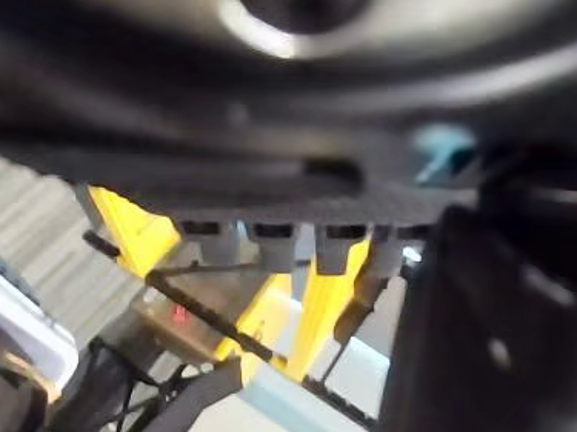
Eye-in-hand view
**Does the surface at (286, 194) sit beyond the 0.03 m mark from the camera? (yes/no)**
yes

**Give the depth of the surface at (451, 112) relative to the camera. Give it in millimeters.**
49

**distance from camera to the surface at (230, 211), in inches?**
3.3

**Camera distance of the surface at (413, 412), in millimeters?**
52

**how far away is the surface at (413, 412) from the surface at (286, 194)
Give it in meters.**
0.035

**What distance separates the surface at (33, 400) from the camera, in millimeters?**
486

